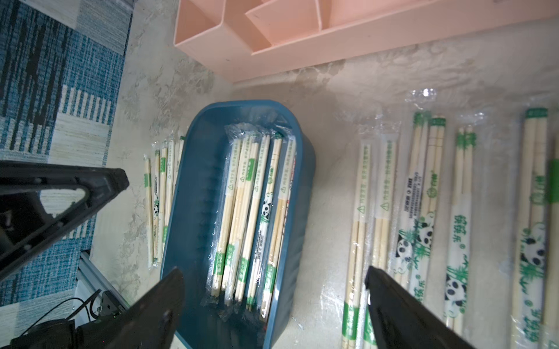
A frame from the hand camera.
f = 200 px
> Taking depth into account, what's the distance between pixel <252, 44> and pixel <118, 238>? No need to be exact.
511 millimeters
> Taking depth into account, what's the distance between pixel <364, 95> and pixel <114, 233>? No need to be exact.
598 millimeters
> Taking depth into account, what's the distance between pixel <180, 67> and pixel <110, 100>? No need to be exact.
375 millimeters
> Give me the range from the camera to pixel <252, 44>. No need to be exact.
222 millimeters
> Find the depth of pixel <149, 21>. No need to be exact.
513 millimeters
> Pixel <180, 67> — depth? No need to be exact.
402 millimeters
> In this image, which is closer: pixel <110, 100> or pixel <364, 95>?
Pixel <364, 95>
